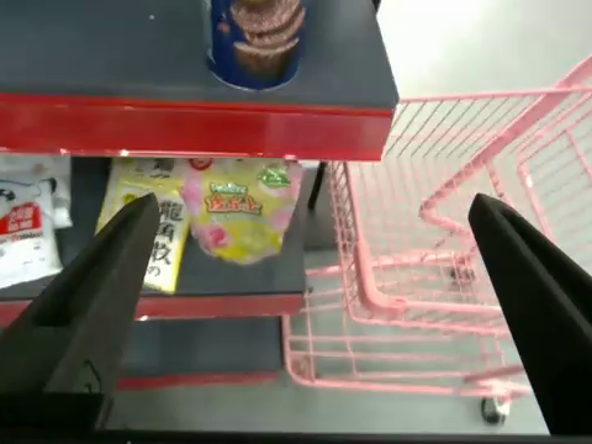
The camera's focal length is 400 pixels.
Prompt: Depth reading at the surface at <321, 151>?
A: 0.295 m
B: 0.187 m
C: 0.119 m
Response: A

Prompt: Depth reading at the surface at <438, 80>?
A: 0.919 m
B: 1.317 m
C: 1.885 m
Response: C

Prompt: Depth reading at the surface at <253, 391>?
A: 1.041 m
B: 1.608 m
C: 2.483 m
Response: A

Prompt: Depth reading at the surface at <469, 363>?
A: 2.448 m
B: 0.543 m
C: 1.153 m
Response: C

